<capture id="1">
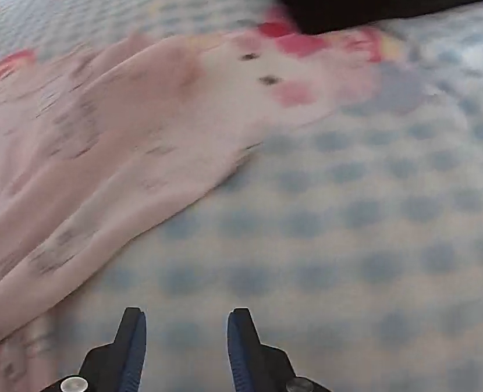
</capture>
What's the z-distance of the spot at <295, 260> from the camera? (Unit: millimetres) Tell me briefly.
Roughly 164 millimetres from the viewpoint.

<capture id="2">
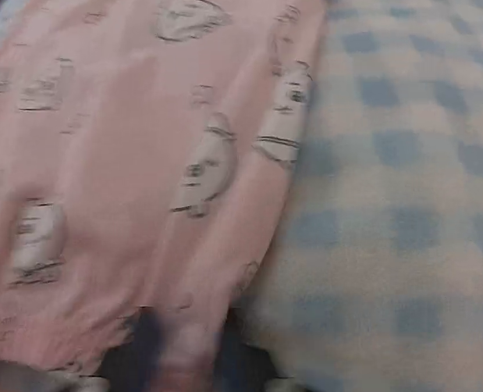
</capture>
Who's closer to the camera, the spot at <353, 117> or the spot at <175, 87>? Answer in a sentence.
The spot at <353, 117> is closer to the camera.

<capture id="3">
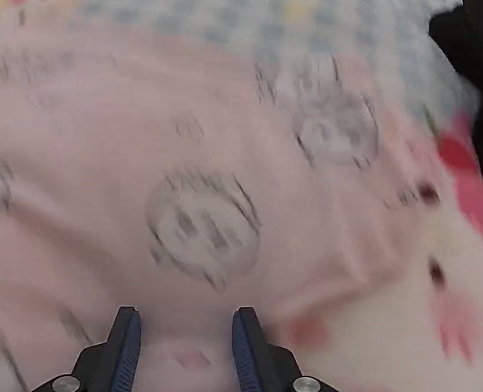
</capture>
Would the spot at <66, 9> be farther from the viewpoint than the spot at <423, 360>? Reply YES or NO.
YES

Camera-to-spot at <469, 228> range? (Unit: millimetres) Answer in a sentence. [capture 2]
The camera is 102 millimetres from the spot at <469, 228>.

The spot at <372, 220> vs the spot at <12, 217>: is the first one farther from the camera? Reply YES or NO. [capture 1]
NO

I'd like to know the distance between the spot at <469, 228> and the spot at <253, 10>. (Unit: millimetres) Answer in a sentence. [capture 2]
It comes to 145 millimetres.

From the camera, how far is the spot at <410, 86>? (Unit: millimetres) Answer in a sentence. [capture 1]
I'd estimate 237 millimetres.

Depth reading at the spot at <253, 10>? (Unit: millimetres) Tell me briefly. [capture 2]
About 174 millimetres.

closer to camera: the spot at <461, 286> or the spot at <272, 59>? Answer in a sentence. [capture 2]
The spot at <461, 286> is closer.

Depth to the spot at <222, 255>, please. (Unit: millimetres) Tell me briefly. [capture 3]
Estimated at 111 millimetres.

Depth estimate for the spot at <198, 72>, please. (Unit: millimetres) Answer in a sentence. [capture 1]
It's about 270 millimetres away.

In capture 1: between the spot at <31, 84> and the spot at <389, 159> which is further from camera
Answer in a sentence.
The spot at <31, 84> is the more distant one.

